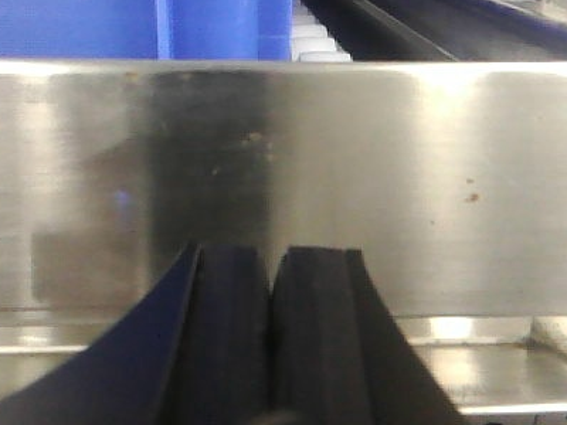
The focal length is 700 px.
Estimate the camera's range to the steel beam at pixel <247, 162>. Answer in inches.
6.6
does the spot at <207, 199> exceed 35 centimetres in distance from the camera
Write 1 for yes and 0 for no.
0
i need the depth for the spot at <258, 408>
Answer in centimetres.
7.9
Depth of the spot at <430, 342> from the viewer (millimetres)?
217
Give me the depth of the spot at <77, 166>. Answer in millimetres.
126
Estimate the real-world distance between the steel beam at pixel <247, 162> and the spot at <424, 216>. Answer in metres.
0.046
